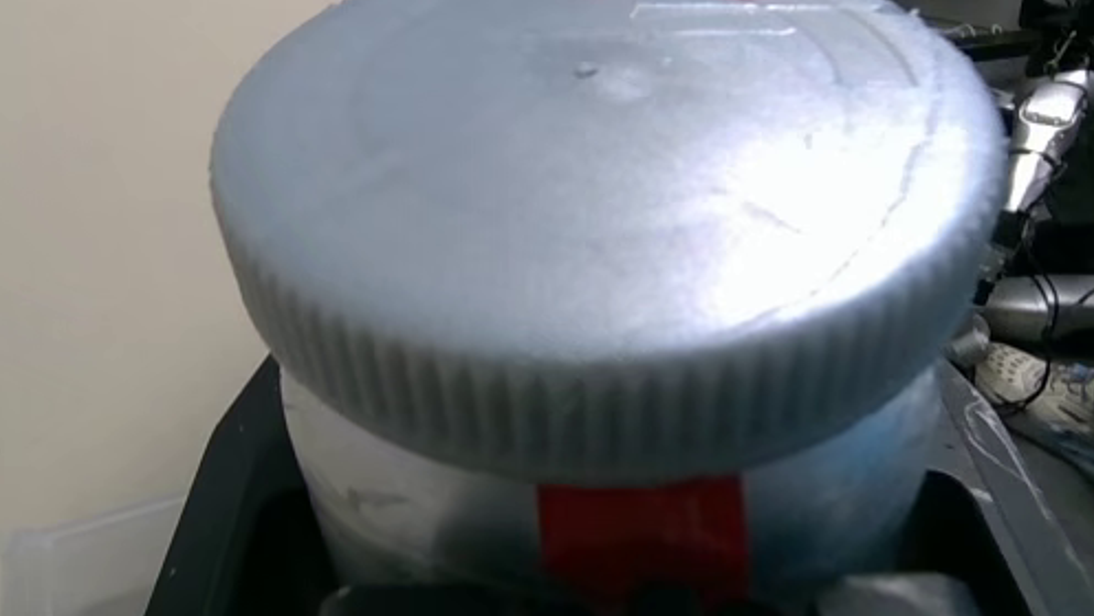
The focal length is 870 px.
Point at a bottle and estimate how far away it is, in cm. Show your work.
Position in the image: (615, 522)
Edge pixels: (225, 238), (967, 301)
Size in the image = sqrt((967 - 225)**2 + (301 - 238)**2) = 745 px
True size ~ 5.4 cm
Distance from the camera = focal length * true size / size in the image = 870 * 5.4 / 745 = 6.3 cm
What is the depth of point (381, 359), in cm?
5.8
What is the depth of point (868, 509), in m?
0.071
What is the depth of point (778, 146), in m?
0.066
